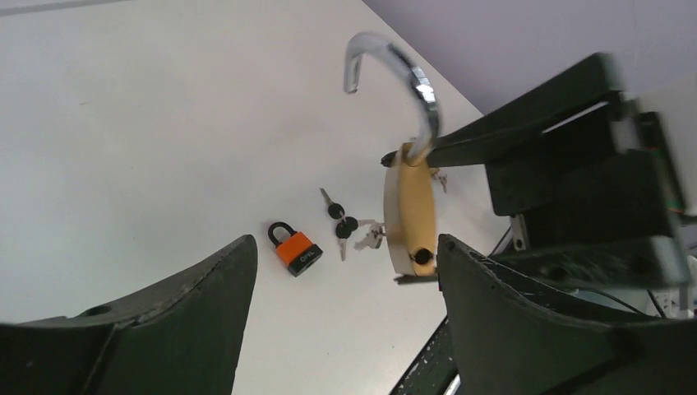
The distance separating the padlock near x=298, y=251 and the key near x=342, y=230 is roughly 8.1 cm.
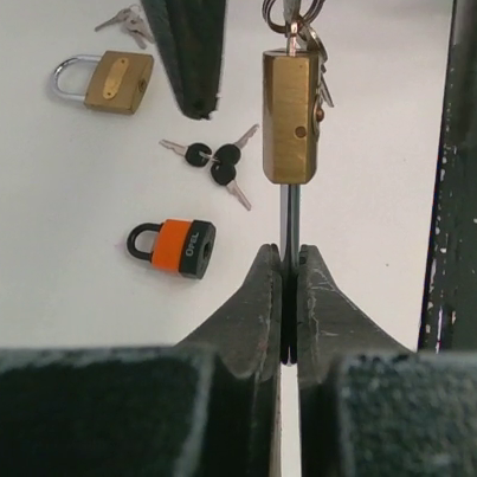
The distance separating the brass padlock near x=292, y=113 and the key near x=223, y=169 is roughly 35.7 cm.
